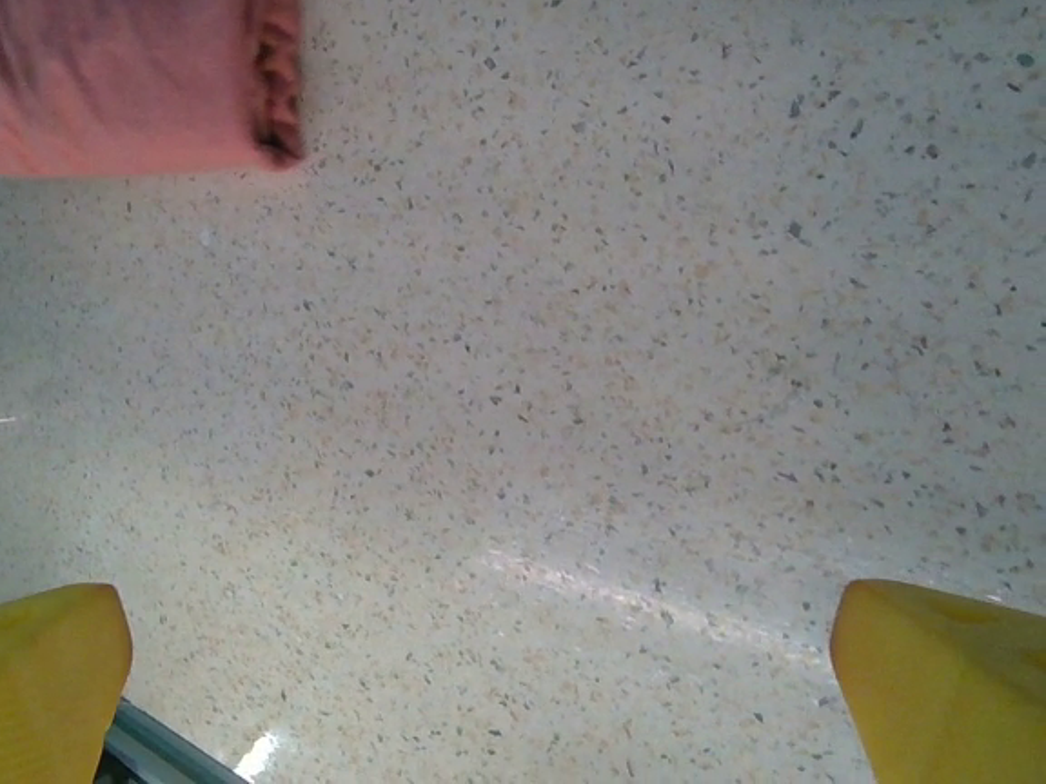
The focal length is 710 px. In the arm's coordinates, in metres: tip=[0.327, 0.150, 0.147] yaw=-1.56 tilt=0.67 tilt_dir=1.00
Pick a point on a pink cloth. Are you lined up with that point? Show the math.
Pink cloth: pixel (68, 44)
Spot straight below the gripper: (736, 431)
Gap right in the picture ≈ -0.258 m
Gap up in the picture ≈ 0.144 m
Picture right, in the arm's axes = (cos(yaw), sin(yaw)) = (cos(-1.56), sin(-1.56)) = (0.011, -1.000)
Picture up, in the arm's axes = (-sin(yaw), cos(yaw)) = (1.000, 0.011)
Move = gap right × picture right + gap up × picture up = -0.258 × (0.011, -1.000) + 0.144 × (1.000, 0.011) = (0.141, 0.260) m
New position = tip + move = (0.327, 0.150) + (0.141, 0.260) = (0.468, 0.410) m
Length of the move = √(0.141² + 0.260²) = 0.296 m
Lined up (within 0.02 m)? 0.296 ≥ 0.02, so no
